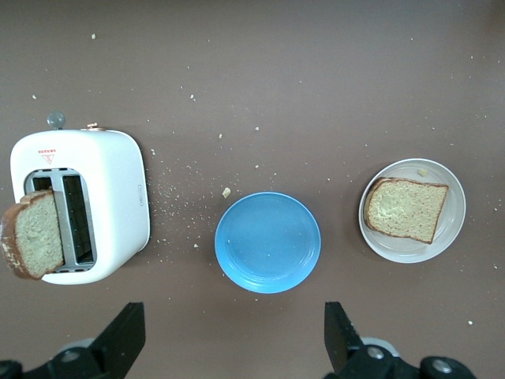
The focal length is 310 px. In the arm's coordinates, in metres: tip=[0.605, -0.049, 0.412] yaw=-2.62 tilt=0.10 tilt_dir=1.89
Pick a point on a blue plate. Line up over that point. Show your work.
Blue plate: at (267, 241)
Going straight down, the gripper lands at: (254, 184)
Error right in the image ~ 0.022 m
Error up in the image ~ -0.110 m
Image right, in the arm's axes = (cos(yaw), sin(yaw)) = (cos(-2.62), sin(-2.62)) = (-0.867, -0.498)
Image up, in the arm's axes = (-sin(yaw), cos(yaw)) = (0.498, -0.867)
Move = error right * image right + error up * image up = 0.022 * (-0.867, -0.498) + (-0.110) * (0.498, -0.867) = (-0.074, 0.084) m
New position = tip + move = (0.605, -0.049) + (-0.074, 0.084) = (0.531, 0.035) m
Distance to move = sqrt((-0.074)**2 + 0.084**2) = 0.112 m
Already lined up (within 0.02 m)? 0.112 >= 0.02, so no
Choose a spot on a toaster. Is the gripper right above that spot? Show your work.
Toaster: at (91, 166)
Going straight down, the gripper lands at: (254, 184)
Error right in the image ~ -0.215 m
Error up in the image ~ 0.055 m
Image right, in the arm's axes = (cos(yaw), sin(yaw)) = (cos(-2.62), sin(-2.62)) = (-0.867, -0.498)
Image up, in the arm's axes = (-sin(yaw), cos(yaw)) = (0.498, -0.867)
Move = error right * image right + error up * image up = -0.215 * (-0.867, -0.498) + 0.055 * (0.498, -0.867) = (0.214, 0.059) m
New position = tip + move = (0.605, -0.049) + (0.214, 0.059) = (0.819, 0.010) m
Distance to move = sqrt(0.214**2 + 0.059**2) = 0.222 m
Lined up (within 0.02 m)? 0.222 >= 0.02, so no
